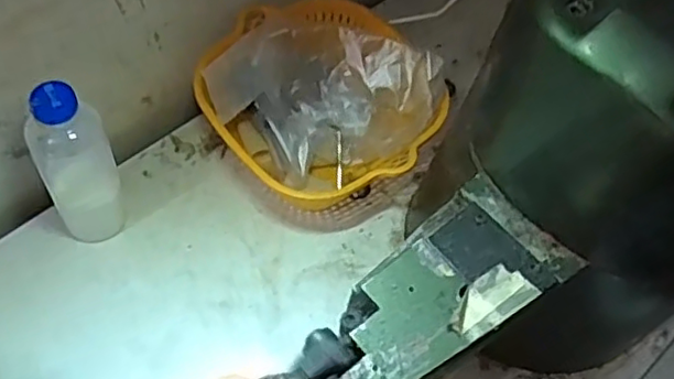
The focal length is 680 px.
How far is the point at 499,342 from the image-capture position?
1.974 feet

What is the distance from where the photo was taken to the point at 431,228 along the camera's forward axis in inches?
17.14

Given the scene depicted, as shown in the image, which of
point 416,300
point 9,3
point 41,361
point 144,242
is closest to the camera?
point 416,300

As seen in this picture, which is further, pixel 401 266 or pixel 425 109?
pixel 425 109

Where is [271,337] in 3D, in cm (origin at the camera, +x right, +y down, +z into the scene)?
(-5.6, 12.5, 57.5)

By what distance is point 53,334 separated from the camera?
0.56 metres

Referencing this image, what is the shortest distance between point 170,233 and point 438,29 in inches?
14.40

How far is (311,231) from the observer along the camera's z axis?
62.3cm

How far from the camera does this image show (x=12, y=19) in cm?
47.7

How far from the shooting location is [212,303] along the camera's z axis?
1.913ft

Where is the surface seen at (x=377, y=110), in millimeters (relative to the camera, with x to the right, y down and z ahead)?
(37, -74, 635)

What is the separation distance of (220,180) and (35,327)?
205 mm

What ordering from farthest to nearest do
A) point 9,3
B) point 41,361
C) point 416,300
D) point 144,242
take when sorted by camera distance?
point 144,242 → point 41,361 → point 9,3 → point 416,300

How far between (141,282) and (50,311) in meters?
0.08

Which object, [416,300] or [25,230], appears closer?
[416,300]

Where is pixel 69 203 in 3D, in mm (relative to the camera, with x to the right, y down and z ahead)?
(-222, 12, 558)

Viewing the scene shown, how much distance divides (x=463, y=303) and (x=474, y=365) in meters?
0.19

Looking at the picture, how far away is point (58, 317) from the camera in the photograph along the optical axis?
0.56m

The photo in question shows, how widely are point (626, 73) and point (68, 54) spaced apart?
408 millimetres

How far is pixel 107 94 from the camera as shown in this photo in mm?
585

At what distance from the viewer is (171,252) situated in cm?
60.0

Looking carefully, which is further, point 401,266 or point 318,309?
point 318,309

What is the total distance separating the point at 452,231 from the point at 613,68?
0.14 m
